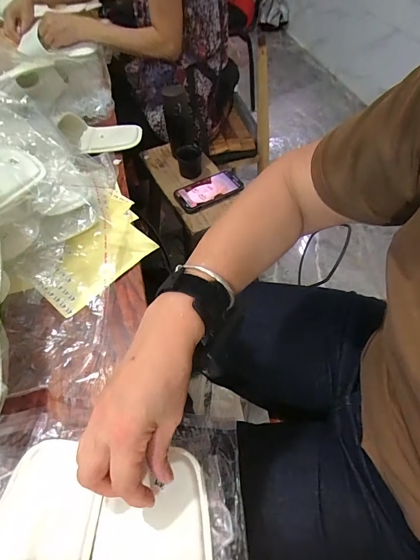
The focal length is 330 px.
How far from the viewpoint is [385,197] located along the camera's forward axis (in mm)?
263

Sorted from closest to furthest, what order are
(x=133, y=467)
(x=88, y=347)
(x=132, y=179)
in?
1. (x=133, y=467)
2. (x=88, y=347)
3. (x=132, y=179)

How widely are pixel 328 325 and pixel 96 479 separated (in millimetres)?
375

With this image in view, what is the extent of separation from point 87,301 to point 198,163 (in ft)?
1.785

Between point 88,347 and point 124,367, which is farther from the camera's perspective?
point 88,347

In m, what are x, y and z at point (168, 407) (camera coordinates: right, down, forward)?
(-0.032, 0.098, 0.253)

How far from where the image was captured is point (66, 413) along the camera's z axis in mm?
339

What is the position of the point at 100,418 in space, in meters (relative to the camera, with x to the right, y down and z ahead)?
(-0.082, 0.103, 0.246)

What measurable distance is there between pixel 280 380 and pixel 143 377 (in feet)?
0.933

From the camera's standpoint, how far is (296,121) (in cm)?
205.3

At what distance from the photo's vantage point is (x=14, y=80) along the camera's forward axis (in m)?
0.547

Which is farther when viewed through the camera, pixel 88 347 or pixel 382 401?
pixel 88 347

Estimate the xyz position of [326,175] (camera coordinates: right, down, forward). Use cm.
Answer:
(10.2, -9.1, 28.7)

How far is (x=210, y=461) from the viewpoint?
317 mm

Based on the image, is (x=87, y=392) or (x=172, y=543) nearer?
(x=172, y=543)

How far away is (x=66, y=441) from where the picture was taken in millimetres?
308

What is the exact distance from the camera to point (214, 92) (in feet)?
3.151

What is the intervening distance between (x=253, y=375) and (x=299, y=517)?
0.589 feet

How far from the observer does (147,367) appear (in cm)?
25.6

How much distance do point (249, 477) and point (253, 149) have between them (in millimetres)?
917

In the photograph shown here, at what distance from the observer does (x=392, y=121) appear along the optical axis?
238 mm

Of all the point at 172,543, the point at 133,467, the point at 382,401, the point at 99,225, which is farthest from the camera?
the point at 99,225

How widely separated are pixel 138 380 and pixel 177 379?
0.029 m
